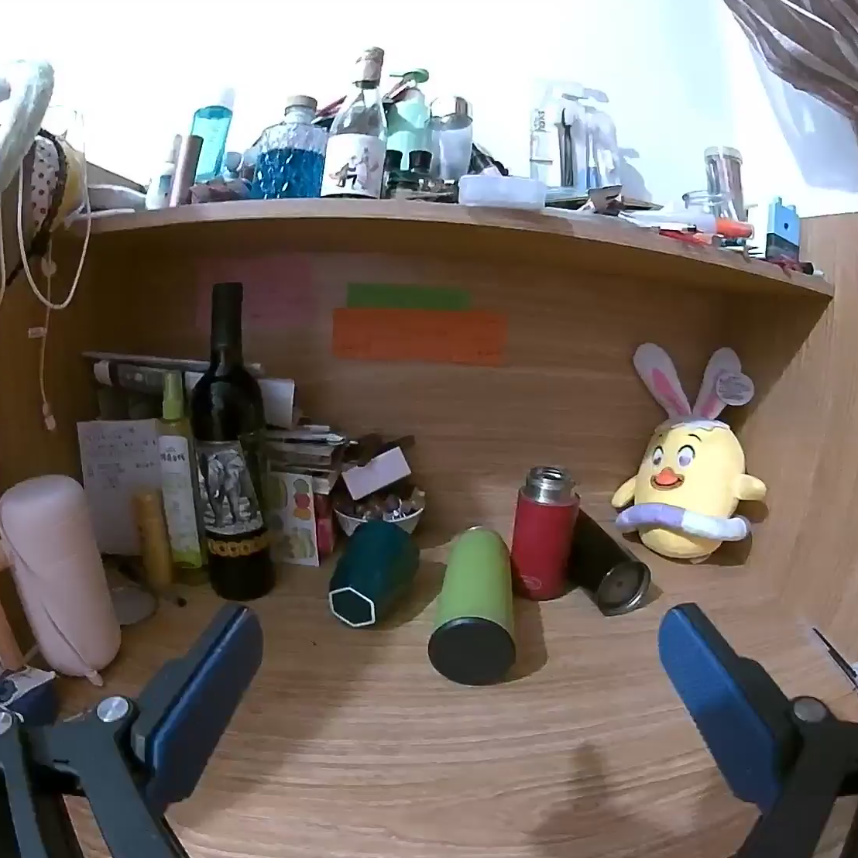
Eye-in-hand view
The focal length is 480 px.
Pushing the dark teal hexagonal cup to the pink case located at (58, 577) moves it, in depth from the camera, closer
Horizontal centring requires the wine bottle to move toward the right.
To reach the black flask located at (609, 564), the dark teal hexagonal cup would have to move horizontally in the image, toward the right.
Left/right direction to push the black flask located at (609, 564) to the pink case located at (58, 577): left.
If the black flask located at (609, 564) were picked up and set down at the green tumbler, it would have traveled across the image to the left.
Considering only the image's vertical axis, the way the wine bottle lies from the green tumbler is up.
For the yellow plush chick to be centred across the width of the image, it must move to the left.
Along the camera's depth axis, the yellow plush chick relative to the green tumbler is farther.
